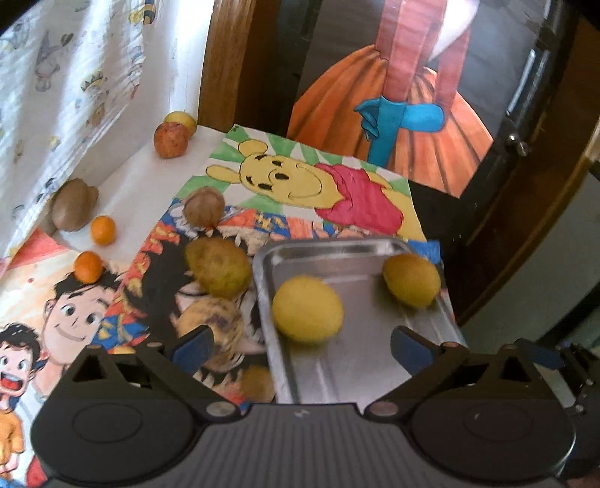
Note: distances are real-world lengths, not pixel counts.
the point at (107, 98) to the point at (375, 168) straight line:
486 mm
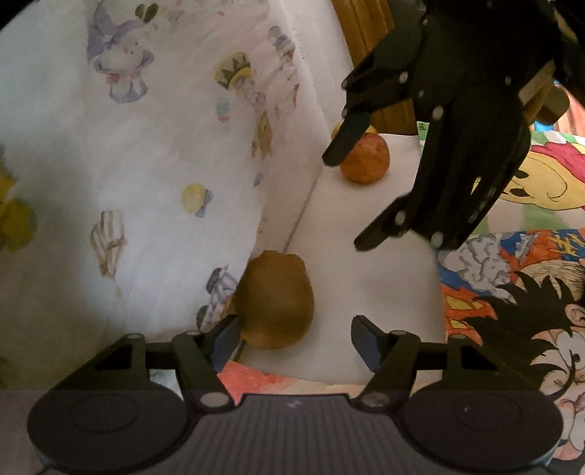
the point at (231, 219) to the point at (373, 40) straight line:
332 mm
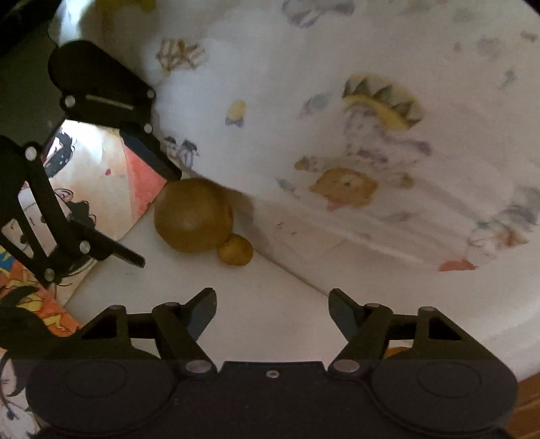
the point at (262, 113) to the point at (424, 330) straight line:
118 mm
